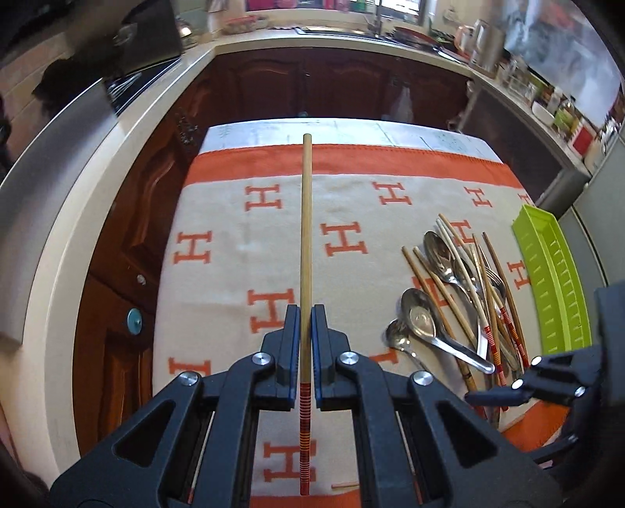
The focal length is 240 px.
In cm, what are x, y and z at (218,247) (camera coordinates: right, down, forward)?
(-9.8, 0.2, 25.7)

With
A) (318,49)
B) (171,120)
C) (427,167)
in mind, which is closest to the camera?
(427,167)

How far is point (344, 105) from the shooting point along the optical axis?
33.57 inches

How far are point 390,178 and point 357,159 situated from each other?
6.0 centimetres

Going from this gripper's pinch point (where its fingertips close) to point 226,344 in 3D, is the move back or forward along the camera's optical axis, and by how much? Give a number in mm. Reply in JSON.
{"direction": "forward", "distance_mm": 70}

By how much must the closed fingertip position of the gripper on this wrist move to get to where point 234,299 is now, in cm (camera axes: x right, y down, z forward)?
(-7.1, 1.8, 9.5)

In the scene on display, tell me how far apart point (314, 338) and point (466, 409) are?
66mm

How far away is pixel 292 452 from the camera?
0.149 meters

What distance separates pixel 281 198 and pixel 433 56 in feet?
3.143

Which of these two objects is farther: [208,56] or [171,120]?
[208,56]

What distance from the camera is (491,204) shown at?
1.051 ft

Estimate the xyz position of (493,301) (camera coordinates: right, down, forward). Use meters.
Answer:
(0.221, 0.067, 0.215)

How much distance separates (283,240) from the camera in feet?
0.868

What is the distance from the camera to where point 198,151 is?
536mm

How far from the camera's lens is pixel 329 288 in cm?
23.6

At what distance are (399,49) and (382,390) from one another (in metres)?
1.031

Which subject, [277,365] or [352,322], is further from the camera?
[352,322]

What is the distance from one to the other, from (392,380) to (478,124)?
3.824 feet

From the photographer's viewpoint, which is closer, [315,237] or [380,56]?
[315,237]

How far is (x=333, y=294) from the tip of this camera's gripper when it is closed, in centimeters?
10.7

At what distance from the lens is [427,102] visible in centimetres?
84.2

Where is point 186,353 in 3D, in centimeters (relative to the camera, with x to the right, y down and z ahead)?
(-11.5, 10.3, 19.2)

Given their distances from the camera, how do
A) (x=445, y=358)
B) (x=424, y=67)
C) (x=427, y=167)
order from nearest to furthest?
(x=445, y=358)
(x=427, y=167)
(x=424, y=67)

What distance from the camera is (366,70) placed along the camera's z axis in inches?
28.53

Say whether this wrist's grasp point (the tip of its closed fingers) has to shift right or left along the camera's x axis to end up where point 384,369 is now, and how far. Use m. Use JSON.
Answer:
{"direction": "right", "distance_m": 0.072}

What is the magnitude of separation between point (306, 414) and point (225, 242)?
0.665 ft

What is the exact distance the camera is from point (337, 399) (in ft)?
0.219
